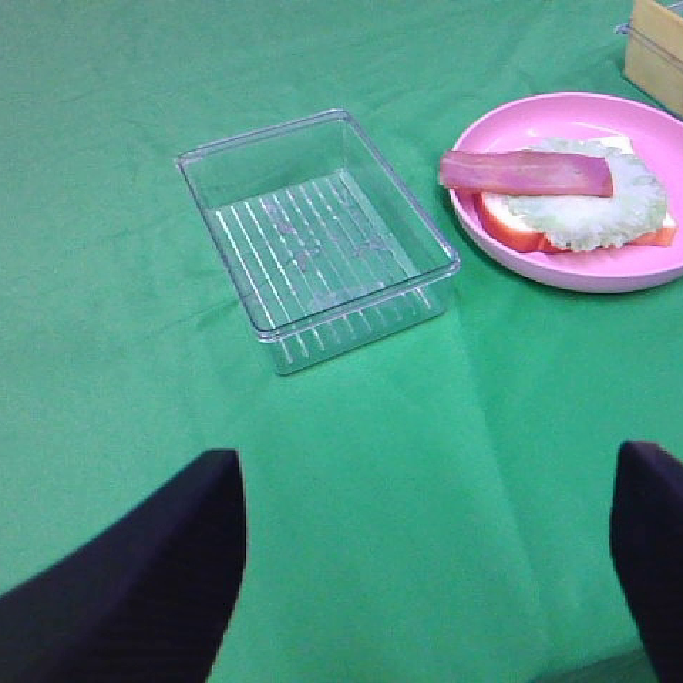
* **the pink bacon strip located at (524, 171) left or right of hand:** right
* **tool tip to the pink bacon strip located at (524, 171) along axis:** 16 inches
